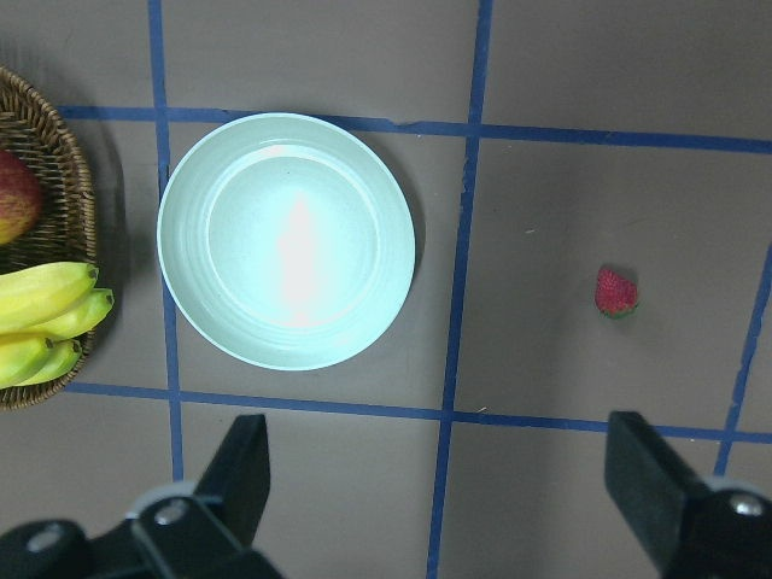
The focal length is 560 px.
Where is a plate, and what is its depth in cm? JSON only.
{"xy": [287, 240], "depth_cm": 44.3}
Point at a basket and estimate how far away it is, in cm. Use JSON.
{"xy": [33, 132], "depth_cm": 43.1}
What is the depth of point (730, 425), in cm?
47.4
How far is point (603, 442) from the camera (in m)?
0.484
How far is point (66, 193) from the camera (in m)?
0.437
